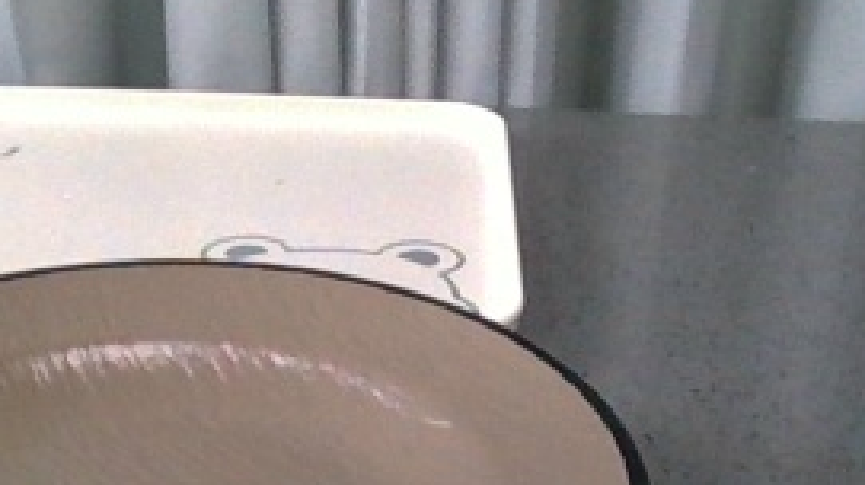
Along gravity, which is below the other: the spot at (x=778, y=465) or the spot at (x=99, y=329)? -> the spot at (x=778, y=465)
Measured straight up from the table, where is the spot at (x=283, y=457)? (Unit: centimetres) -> 2.3 centimetres
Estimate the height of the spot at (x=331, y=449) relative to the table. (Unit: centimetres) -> 2.5 centimetres
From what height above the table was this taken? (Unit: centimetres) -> 19.3 centimetres
